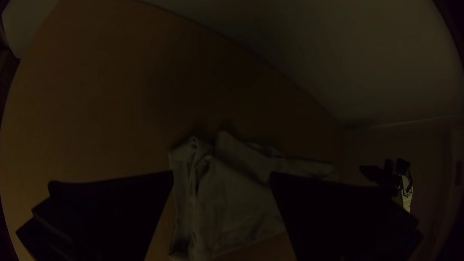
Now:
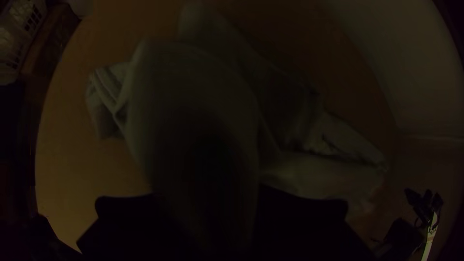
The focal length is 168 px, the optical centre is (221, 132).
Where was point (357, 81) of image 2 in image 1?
[263, 101]
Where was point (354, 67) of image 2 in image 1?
[258, 87]
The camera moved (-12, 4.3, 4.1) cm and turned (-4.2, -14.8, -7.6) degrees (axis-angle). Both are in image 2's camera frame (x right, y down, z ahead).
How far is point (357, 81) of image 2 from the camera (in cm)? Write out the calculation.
In image 1: (263, 101)
Lens distortion: too large to triangulate
Depth ≈ 27.0 cm
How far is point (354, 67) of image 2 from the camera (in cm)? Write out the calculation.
In image 1: (258, 87)
Lens distortion: too large to triangulate
Depth ≈ 26.9 cm
